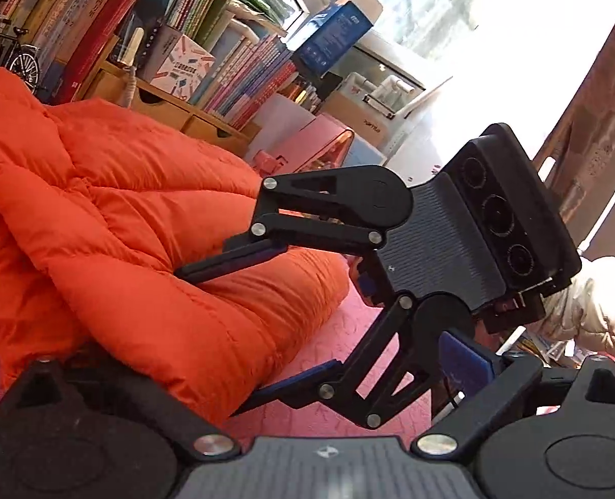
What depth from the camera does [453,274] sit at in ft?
0.640

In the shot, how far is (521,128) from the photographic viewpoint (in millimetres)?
847

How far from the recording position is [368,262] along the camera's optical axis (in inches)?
7.99

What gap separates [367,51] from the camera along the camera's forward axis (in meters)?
0.998

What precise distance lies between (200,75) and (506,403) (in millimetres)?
662

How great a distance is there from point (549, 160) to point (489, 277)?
31.25 inches

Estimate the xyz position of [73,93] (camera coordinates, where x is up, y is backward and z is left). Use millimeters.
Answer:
(204, -406, 316)

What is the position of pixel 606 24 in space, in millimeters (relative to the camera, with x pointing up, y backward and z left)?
(691, -734, -905)

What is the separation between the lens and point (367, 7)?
0.809m

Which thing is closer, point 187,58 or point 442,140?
point 187,58

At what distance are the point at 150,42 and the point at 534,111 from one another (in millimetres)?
917

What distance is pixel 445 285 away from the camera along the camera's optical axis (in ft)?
0.636

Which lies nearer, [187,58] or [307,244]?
[307,244]

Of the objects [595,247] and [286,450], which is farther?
[595,247]

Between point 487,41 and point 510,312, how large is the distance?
101.4 cm

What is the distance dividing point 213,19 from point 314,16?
51.9 cm

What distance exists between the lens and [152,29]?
47.2 cm

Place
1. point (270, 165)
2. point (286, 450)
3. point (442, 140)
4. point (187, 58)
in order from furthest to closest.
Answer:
point (442, 140)
point (270, 165)
point (187, 58)
point (286, 450)

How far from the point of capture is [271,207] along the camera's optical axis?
19.9 cm

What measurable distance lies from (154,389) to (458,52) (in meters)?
1.111

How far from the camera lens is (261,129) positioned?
2.849 ft

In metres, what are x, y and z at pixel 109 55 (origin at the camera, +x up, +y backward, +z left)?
(0.268, -0.429, 0.281)

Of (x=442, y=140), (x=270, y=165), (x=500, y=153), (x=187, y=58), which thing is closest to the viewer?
(x=500, y=153)
